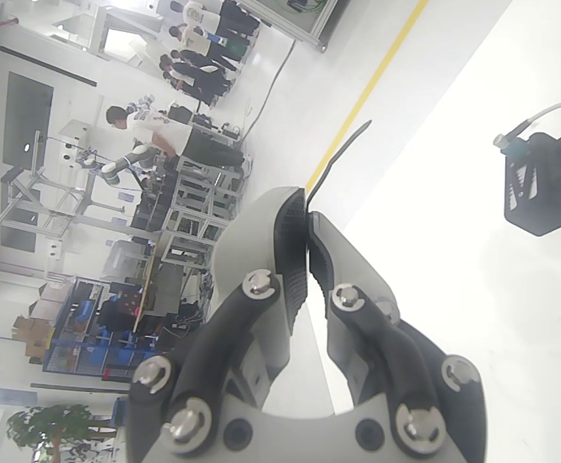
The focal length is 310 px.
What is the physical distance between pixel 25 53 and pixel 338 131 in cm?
621.6

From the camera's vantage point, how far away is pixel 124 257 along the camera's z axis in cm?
459.2

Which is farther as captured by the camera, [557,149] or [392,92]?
[392,92]

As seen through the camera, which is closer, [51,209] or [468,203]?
[468,203]

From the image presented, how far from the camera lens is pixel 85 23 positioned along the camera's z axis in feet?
17.993

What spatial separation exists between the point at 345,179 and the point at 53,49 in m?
6.247

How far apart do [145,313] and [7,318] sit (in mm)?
2423

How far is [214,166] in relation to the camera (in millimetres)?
4139

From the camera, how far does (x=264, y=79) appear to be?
15.187 ft

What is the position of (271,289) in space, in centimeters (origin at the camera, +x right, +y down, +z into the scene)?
(-0.3, 1.6, 8.9)

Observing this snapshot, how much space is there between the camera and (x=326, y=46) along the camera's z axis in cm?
286.1

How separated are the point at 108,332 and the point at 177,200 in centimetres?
266.0

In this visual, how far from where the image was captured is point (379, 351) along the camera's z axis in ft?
0.254

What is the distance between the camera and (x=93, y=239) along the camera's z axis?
5.482 meters

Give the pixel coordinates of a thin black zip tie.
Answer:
(338, 154)

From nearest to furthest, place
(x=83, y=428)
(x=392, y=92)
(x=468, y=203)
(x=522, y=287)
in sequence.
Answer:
(x=522, y=287) < (x=468, y=203) < (x=392, y=92) < (x=83, y=428)

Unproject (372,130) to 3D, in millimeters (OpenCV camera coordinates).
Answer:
(564, -626, 1862)

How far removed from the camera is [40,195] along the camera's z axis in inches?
163.88
